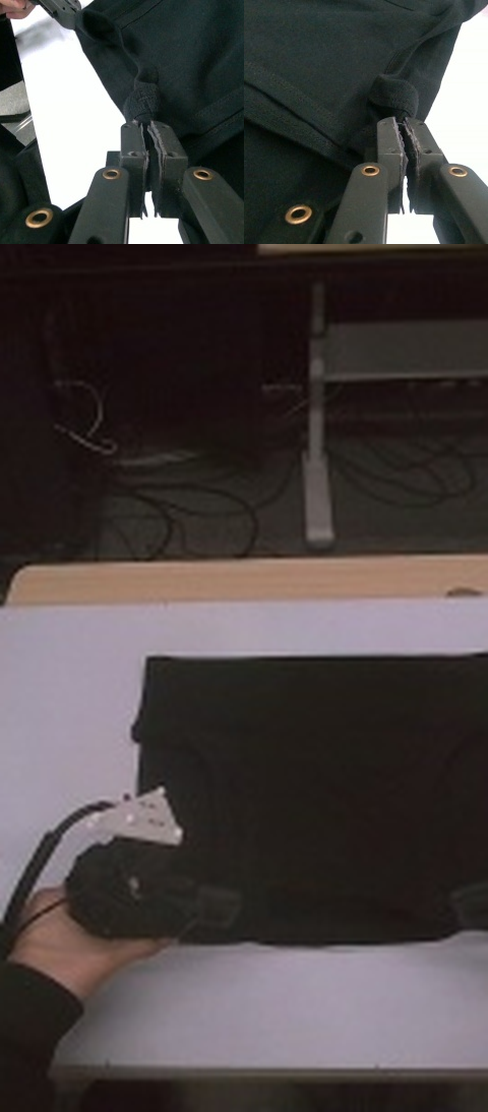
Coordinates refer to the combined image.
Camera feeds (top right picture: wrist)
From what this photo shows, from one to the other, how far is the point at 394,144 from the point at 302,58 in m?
0.113

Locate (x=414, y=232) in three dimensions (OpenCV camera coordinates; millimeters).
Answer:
(28, 65, 127)

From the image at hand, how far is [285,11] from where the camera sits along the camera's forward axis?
0.186 m

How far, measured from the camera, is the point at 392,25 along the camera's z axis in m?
0.209

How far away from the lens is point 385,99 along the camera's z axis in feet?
0.433

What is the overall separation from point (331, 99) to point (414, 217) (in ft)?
0.305

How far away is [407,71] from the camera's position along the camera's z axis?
0.187m

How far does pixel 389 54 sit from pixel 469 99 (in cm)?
8.2

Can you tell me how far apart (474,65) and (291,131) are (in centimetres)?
18.7

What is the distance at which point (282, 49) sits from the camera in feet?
0.544

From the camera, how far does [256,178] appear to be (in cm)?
12.1

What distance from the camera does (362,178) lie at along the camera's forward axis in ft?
0.227

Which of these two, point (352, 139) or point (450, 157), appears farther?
point (450, 157)

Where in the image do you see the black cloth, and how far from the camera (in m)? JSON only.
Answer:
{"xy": [395, 96], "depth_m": 0.131}

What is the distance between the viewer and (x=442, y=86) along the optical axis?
191 millimetres

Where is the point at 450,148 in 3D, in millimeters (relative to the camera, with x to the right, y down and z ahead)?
(64, 20, 162)

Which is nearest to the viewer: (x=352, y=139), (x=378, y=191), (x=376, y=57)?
(x=378, y=191)
